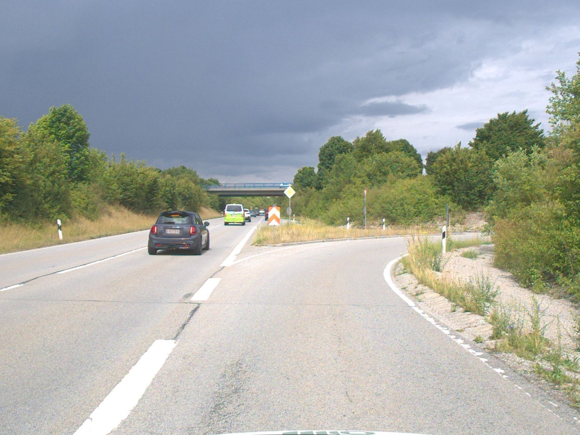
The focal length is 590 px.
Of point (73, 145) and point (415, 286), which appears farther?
point (73, 145)

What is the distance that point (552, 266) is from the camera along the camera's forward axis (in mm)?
12772

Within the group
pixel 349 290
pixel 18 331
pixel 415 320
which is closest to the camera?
pixel 18 331

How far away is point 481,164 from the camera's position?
49304 mm

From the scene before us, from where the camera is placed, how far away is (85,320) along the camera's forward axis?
7.97 meters

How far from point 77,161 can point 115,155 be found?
1605 cm

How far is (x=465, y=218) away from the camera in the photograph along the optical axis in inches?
1876

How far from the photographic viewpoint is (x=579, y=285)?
36.5ft

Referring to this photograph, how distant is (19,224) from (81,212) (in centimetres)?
1241

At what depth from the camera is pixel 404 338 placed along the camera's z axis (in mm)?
7021

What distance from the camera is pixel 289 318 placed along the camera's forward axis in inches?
322

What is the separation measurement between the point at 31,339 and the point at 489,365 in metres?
5.15

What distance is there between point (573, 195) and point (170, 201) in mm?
68986

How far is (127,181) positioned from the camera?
58156 mm

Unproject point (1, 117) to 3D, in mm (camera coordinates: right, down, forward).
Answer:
(-15545, -5150, 31735)

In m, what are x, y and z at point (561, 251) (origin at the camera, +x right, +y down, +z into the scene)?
(5.90, 0.70, 12.65)

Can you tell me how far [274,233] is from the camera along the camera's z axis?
96.4 ft

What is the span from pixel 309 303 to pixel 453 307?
7.46ft

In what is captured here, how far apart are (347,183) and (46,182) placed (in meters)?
36.9

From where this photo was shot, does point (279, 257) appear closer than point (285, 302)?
No

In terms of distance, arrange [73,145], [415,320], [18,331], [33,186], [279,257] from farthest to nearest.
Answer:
[73,145] → [33,186] → [279,257] → [415,320] → [18,331]

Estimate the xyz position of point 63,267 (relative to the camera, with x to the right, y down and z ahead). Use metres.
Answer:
(-5.71, 1.20, 14.83)

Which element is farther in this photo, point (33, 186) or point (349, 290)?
point (33, 186)
